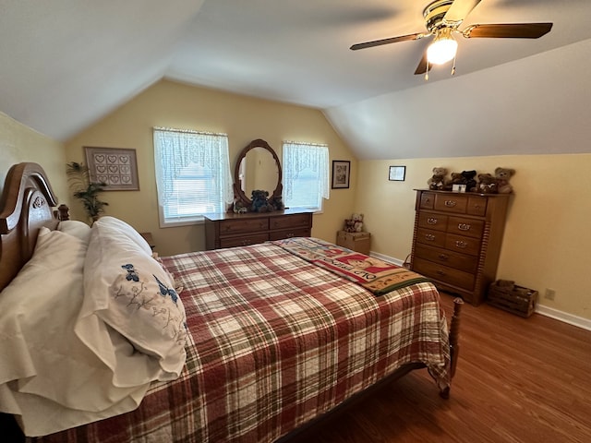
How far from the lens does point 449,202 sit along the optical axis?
318 centimetres

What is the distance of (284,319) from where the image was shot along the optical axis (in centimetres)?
126

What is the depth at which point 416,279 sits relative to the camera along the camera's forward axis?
1727 mm

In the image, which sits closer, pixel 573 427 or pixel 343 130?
pixel 573 427

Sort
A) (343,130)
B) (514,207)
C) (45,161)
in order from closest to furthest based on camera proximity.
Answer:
(45,161) → (514,207) → (343,130)

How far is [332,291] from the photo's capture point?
1.55m

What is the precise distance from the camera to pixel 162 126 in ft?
10.1

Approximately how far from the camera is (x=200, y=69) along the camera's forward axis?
2.63 metres

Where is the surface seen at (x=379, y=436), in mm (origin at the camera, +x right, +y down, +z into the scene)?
(489, 1257, 1521)

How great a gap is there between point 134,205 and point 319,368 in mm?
2848

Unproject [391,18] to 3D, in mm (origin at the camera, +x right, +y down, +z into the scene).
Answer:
(643, -1350, 1729)

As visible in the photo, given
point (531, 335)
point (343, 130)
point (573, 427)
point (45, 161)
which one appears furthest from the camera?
point (343, 130)

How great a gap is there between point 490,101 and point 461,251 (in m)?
1.66

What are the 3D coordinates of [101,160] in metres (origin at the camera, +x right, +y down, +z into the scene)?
(-2.10, -0.66, 2.80)

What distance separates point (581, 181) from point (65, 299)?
4.06 metres

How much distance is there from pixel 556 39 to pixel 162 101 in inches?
143

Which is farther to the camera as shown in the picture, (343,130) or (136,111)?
(343,130)

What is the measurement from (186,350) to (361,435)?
3.97 ft

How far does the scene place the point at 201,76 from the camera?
2.82m

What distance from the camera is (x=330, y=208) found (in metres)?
4.72

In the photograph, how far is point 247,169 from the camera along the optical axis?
3.71m

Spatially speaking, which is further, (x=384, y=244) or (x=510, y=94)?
(x=384, y=244)

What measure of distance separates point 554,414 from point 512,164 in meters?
2.49
